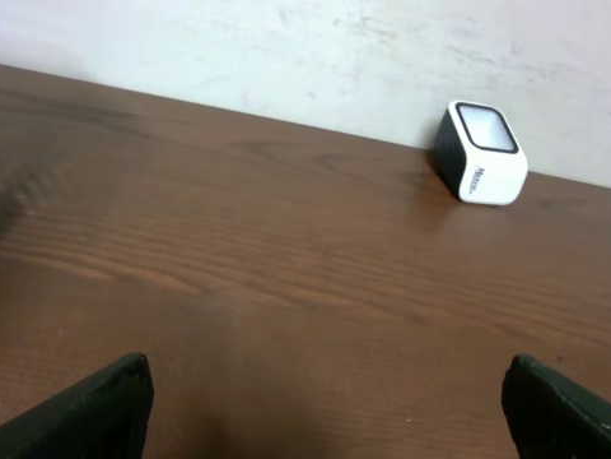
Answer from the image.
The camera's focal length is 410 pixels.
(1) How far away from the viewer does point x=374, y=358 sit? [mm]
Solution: 286 mm.
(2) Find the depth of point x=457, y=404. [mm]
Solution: 269 mm.
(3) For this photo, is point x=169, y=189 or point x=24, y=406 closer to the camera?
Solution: Point x=24, y=406.
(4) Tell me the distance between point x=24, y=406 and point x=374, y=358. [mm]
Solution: 206 mm.
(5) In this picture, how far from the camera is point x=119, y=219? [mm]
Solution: 351 mm.
